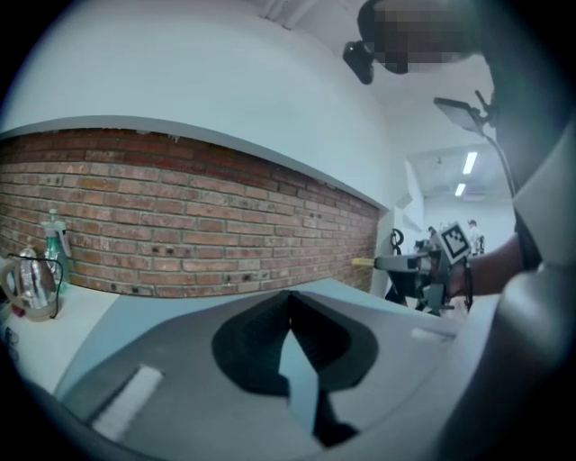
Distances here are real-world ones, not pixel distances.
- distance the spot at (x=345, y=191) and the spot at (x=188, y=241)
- 98.3cm
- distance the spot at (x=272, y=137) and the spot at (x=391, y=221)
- 150.5cm
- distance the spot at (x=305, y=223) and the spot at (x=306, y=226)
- 1.8cm
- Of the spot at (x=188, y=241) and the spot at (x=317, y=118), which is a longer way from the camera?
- the spot at (x=317, y=118)
